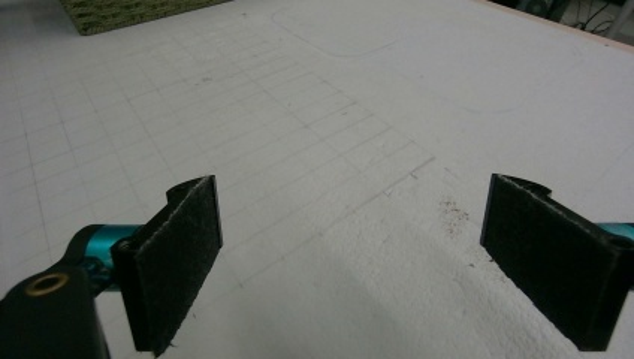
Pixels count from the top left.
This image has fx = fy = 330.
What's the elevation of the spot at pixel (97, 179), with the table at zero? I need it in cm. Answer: 0.0 cm.
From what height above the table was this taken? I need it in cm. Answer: 14.8 cm.
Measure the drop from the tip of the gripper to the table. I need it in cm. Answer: 6.1 cm.
